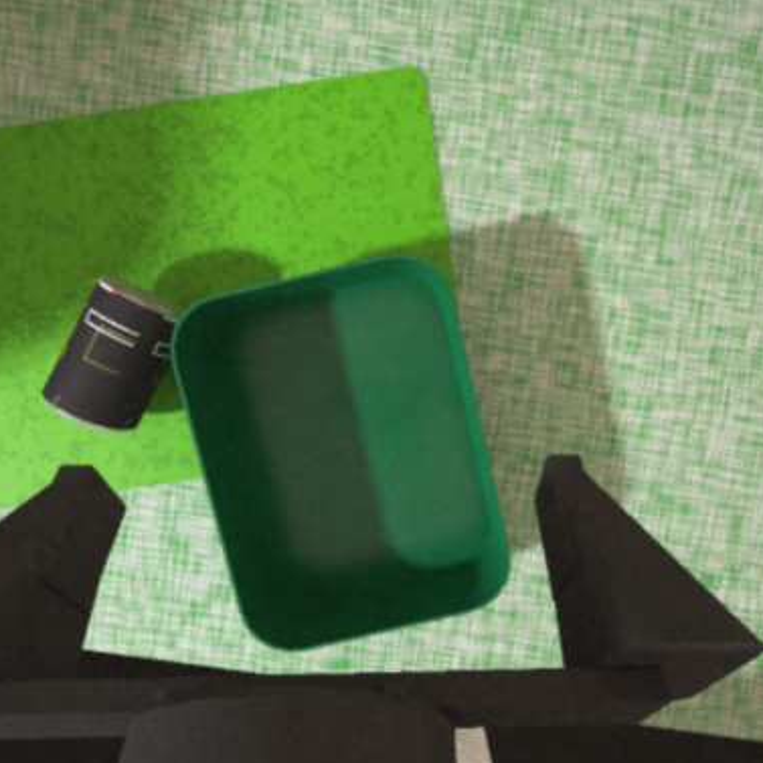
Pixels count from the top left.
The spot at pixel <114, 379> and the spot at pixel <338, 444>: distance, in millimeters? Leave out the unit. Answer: 186
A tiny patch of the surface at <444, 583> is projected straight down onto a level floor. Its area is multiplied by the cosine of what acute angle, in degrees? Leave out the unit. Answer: 90
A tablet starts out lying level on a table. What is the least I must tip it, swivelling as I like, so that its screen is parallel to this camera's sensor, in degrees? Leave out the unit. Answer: 3
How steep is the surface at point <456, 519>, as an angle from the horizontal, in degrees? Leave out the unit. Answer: 0
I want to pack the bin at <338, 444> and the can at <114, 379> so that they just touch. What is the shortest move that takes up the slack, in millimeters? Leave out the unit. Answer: 12
